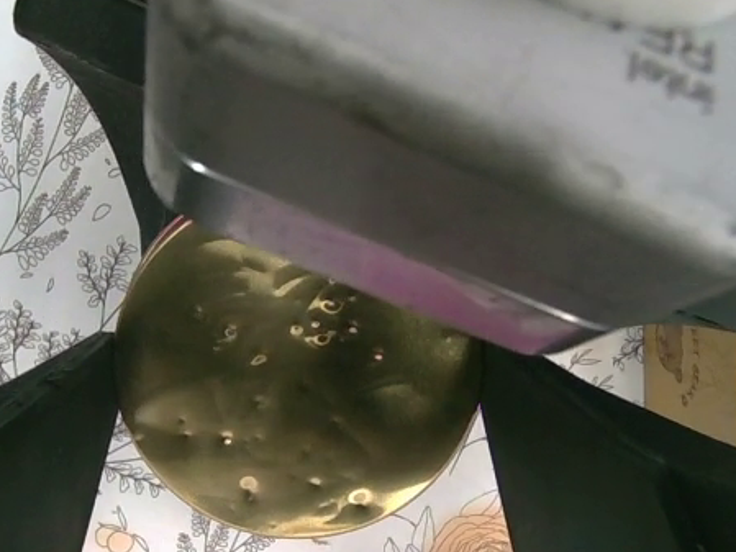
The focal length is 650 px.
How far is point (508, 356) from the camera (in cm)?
12.7
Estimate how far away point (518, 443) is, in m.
0.12
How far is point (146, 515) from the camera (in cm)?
22.0
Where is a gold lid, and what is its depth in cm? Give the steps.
Pixel: (292, 403)
Edge pixels: (116, 333), (441, 469)
Size in the image = sqrt((441 - 116)^2 + (469 - 333)^2) = 352 px
Physical size: about 7.8 cm
Depth = focal length * physical size / size in the image = 650 * 7.8 / 352 = 14.4 cm
